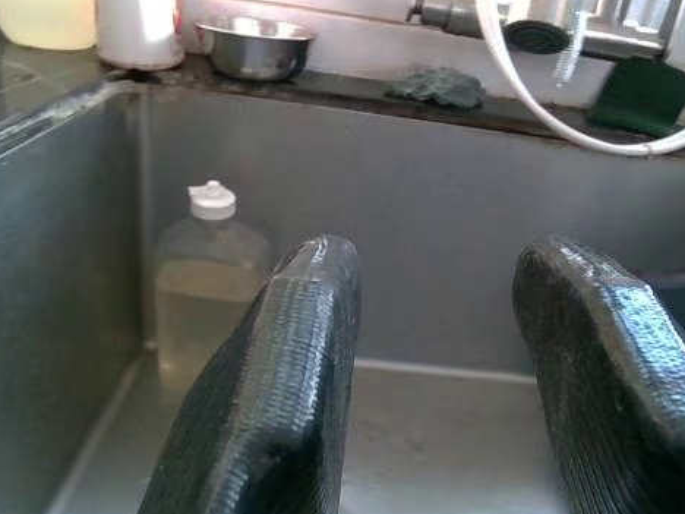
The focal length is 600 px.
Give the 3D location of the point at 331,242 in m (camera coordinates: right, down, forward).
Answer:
(-0.002, -0.002, 0.093)

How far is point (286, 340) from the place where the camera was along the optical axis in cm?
6.7

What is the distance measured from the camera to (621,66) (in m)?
0.424

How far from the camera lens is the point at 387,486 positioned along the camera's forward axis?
41.3cm

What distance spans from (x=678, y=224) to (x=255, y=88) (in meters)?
0.330

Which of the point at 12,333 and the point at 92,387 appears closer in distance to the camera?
the point at 12,333

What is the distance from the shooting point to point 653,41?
0.387m

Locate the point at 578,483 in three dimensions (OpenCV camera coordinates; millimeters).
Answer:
(29, 28, 73)

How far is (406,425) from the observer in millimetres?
459

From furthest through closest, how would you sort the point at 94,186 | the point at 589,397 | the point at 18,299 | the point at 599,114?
1. the point at 599,114
2. the point at 94,186
3. the point at 18,299
4. the point at 589,397

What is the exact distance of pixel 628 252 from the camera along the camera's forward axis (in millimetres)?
443

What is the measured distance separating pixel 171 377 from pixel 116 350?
4.8 cm

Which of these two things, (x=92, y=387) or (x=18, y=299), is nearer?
(x=18, y=299)

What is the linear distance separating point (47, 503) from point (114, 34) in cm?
28.1

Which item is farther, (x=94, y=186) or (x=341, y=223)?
(x=341, y=223)

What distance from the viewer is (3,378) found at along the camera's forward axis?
11.33 inches

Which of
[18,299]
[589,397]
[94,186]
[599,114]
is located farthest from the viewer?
[599,114]

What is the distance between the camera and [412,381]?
1.621 feet

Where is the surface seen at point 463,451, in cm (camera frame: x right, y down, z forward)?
(9.0, 14.4, 44.3)

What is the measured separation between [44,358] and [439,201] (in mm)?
264

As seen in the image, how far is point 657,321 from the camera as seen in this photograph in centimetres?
6.6

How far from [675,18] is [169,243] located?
0.386 metres
